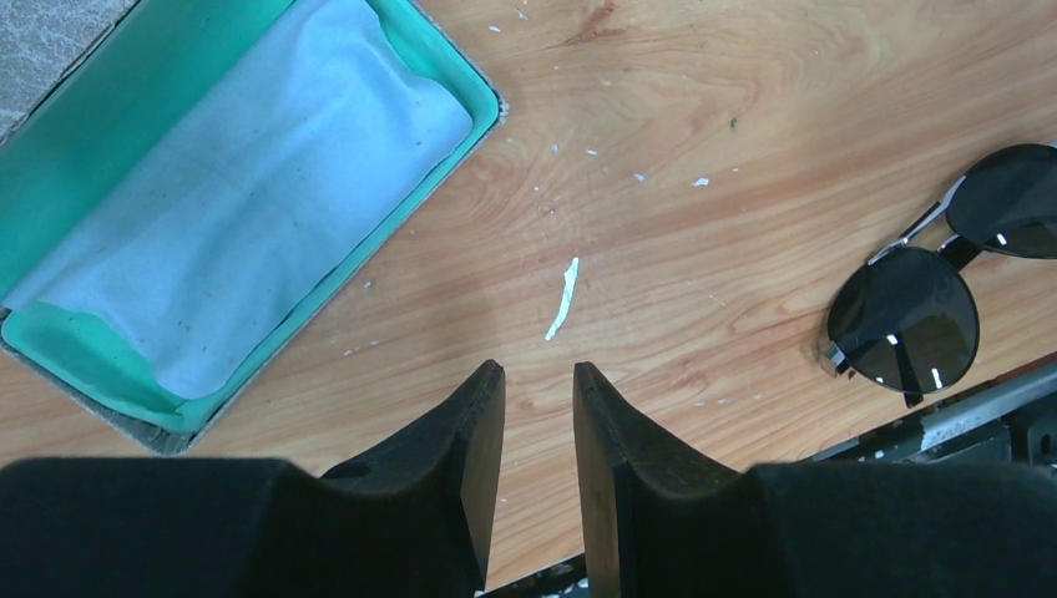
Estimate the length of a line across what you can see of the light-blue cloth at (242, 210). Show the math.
Physical size ≈ 12.6 cm
Endpoints: (120, 334), (395, 55)
Size in the image = √((395 − 120)² + (334 − 55)²) = 392 px
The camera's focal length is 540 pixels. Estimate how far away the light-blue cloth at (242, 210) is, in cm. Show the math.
Distance = focal length × physical size / size in the image = 540 × 12.6 / 392 = 17.4 cm
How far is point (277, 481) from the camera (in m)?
0.033
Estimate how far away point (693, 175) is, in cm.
21.1
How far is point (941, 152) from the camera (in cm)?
23.4
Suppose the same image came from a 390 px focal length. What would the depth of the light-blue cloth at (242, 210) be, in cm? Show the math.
Distance = focal length × physical size / size in the image = 390 × 12.6 / 392 = 12.5 cm
